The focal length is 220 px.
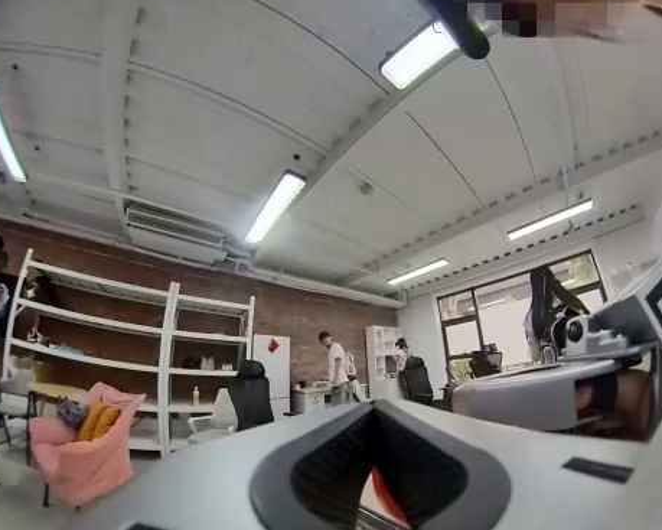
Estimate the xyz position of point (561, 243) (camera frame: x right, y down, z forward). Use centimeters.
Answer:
(364.8, -49.8, 235.0)

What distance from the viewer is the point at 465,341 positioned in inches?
142.44

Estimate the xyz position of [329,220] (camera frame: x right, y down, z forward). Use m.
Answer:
(-0.021, -0.538, 2.607)

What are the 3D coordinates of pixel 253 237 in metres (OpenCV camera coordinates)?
(-0.838, -0.304, 2.323)

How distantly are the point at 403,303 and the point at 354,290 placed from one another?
4.663ft

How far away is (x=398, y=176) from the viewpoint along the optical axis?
194.3cm

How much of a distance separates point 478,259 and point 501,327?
1.35 meters

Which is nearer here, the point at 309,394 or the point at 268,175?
the point at 268,175

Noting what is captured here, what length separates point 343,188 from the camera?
213.0 centimetres

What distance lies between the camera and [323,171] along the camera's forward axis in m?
1.73

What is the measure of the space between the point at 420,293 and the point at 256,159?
4050mm

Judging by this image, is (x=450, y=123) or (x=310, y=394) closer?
(x=450, y=123)

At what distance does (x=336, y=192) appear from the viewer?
218.4 cm

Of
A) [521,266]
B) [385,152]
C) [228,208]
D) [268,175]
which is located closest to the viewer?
[385,152]

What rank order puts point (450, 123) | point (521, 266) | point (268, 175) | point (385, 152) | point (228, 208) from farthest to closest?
point (521, 266) > point (228, 208) > point (268, 175) > point (385, 152) > point (450, 123)

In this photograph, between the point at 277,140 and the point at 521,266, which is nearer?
the point at 277,140

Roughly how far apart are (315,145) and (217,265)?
2.18 meters

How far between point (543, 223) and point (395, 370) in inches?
139.34

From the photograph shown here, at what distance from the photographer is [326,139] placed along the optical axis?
1633mm

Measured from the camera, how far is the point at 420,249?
288.0 centimetres

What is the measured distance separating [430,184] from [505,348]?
3255 mm

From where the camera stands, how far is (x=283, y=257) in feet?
11.44

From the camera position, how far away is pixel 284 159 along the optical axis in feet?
5.94
